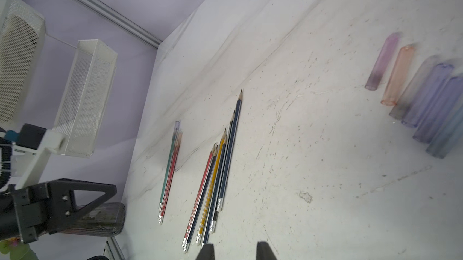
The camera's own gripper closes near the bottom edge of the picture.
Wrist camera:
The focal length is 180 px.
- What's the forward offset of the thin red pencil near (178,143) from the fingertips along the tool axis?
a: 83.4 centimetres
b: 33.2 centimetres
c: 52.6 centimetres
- b
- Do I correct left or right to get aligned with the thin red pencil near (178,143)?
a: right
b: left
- b
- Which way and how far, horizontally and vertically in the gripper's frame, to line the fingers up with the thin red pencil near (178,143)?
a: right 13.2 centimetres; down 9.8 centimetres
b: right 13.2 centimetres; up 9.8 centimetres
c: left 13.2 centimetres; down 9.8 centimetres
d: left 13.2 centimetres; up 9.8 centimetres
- c
